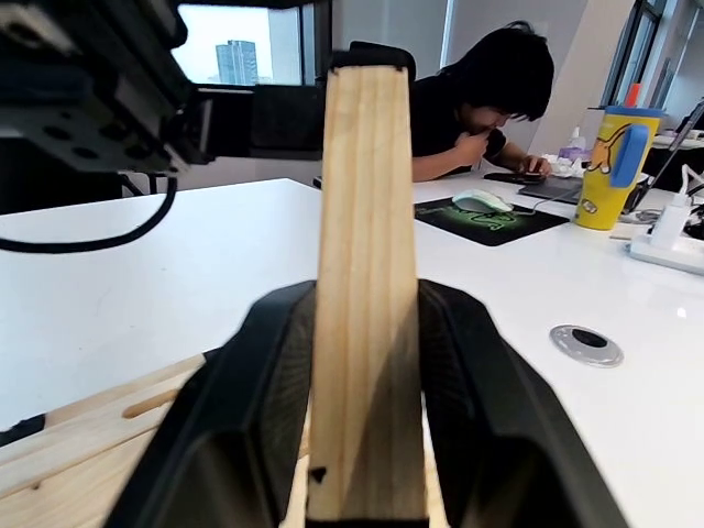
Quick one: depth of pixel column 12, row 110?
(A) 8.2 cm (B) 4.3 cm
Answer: A
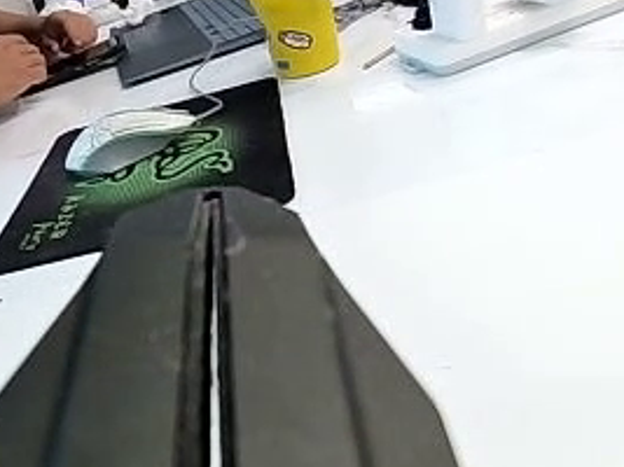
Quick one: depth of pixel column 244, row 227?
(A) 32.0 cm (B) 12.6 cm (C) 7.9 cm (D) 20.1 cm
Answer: C
